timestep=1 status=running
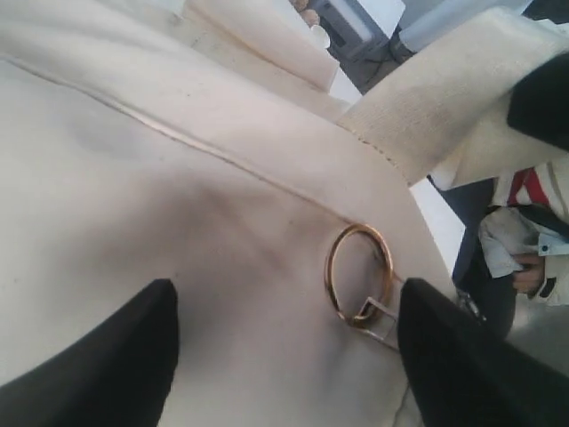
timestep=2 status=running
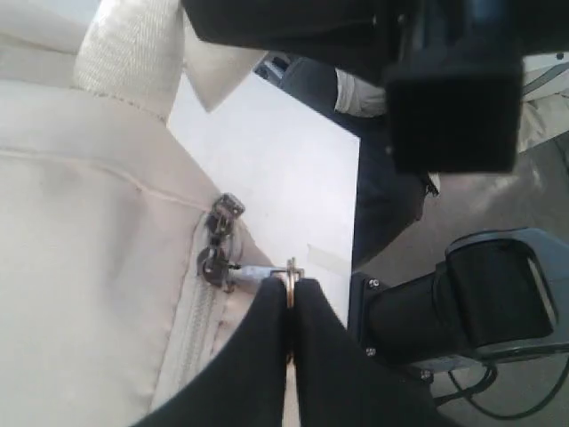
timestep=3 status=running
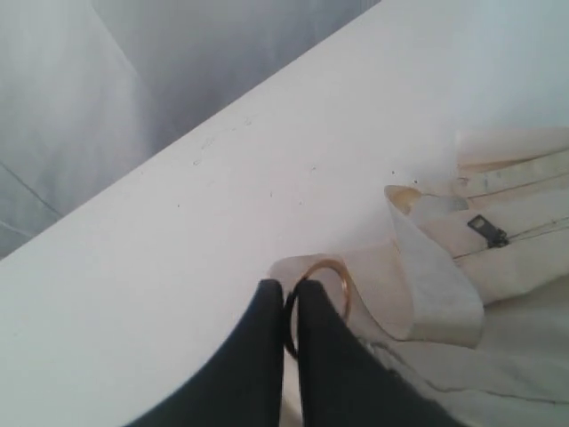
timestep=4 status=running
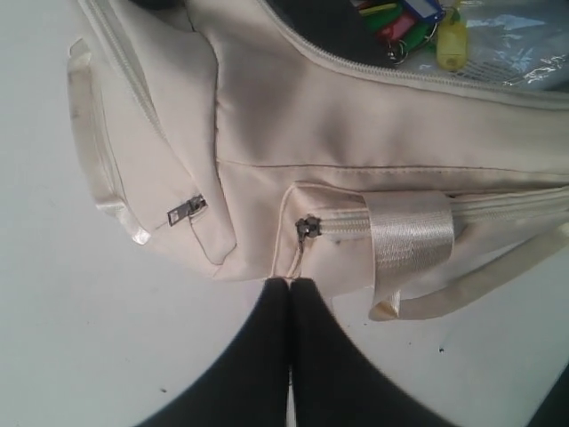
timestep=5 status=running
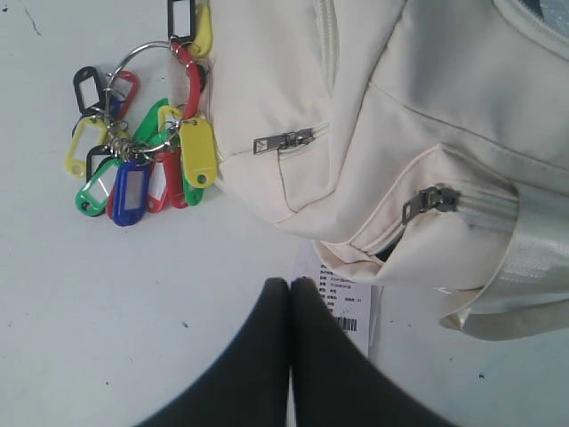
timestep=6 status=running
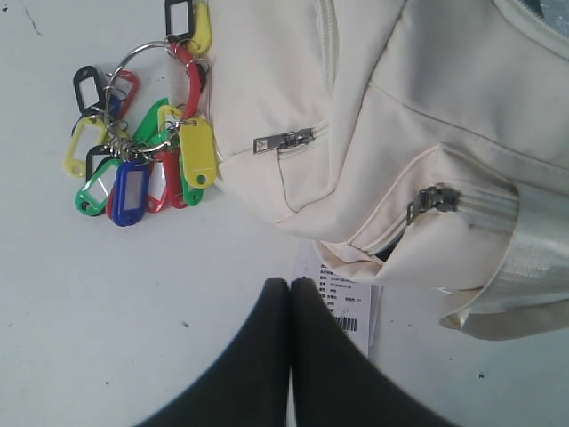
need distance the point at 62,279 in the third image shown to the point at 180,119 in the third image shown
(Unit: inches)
8.7 inches
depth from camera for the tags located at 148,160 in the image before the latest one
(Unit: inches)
12.6 inches
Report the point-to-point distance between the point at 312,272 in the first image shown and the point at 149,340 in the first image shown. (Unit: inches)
2.1 inches
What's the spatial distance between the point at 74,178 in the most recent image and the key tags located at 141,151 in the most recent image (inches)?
2.4 inches
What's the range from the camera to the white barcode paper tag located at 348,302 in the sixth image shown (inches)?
12.4 inches
